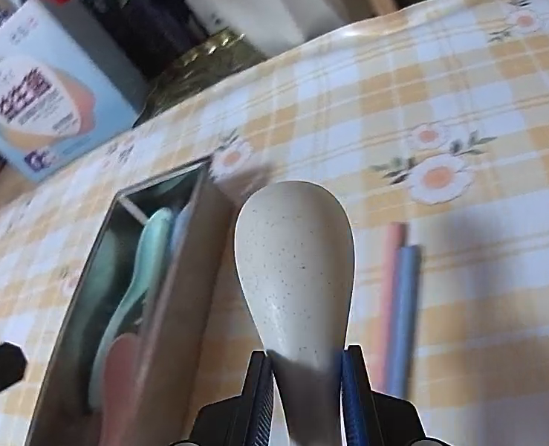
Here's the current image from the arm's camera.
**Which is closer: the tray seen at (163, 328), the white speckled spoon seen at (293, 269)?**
white speckled spoon

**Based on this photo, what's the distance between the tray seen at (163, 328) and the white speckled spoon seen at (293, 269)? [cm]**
11.2

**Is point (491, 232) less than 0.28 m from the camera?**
yes

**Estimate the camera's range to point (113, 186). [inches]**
17.8

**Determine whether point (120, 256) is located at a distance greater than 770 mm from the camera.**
no

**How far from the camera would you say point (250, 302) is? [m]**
0.143

